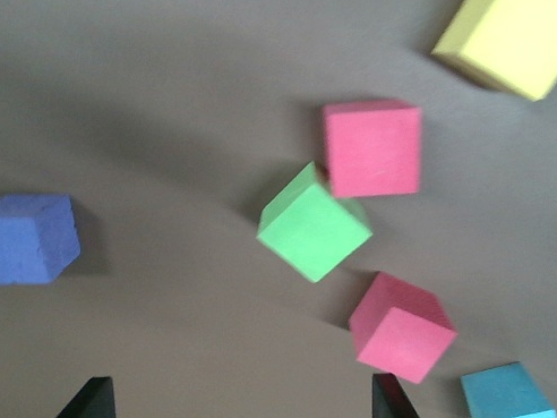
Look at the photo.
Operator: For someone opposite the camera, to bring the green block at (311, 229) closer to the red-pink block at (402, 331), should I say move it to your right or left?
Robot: left
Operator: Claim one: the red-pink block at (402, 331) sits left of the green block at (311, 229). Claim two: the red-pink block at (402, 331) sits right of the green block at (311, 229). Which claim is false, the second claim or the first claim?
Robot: the first claim
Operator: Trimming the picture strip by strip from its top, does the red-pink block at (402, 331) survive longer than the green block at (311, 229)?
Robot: yes
